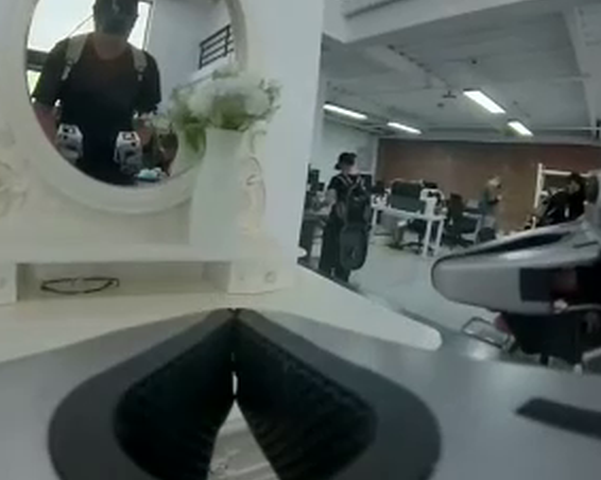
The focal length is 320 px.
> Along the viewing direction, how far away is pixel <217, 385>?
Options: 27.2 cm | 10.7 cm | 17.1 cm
10.7 cm
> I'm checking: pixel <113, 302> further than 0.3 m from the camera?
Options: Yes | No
Yes
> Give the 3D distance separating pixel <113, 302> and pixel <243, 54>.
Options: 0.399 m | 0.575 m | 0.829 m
0.575 m
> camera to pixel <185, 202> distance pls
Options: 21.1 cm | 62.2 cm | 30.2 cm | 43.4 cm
62.2 cm
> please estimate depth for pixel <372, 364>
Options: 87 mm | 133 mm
87 mm
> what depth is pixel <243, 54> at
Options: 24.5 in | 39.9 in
24.5 in
